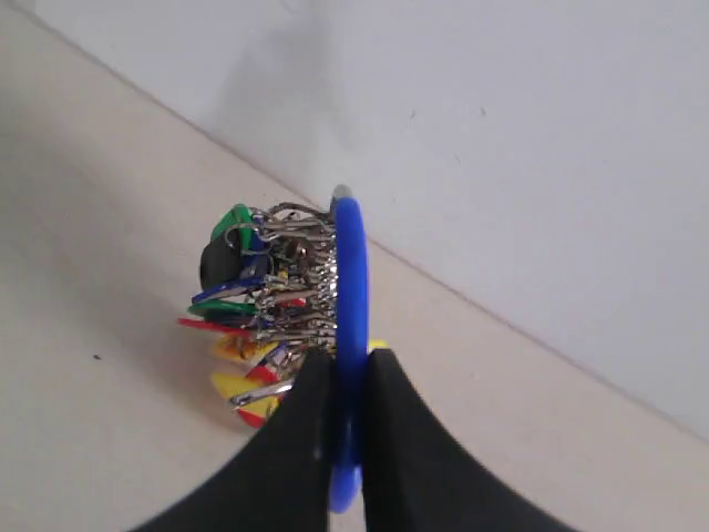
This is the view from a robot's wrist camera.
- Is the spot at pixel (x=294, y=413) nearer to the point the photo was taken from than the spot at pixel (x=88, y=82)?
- Yes.
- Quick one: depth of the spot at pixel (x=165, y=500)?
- About 23.8 centimetres.
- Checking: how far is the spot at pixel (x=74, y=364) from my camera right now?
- About 24.7 centimetres.
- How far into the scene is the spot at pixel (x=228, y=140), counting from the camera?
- About 33.7 centimetres.
